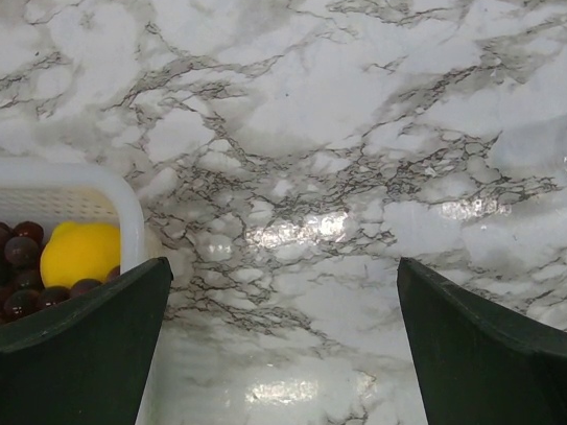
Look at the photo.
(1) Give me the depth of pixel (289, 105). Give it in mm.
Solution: 322 mm.
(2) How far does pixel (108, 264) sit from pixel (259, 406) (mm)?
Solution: 156 mm.
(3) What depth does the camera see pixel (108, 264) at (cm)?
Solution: 26.8 cm.
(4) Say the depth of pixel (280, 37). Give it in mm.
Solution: 326 mm.
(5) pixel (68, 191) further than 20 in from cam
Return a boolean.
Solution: False
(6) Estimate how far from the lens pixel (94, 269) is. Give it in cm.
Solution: 26.3 cm.
